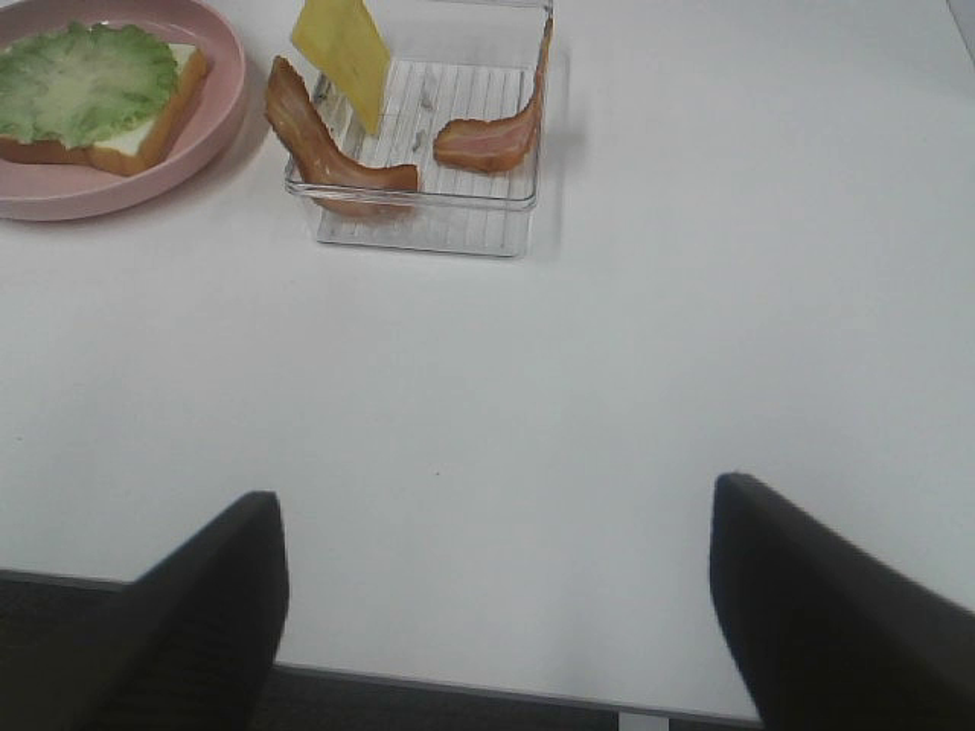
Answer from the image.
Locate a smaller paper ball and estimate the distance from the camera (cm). can't see any smaller paper ball
Determine the axial distance between the fingertips and the upright cheese square. Use cm. Digits only. 38.6
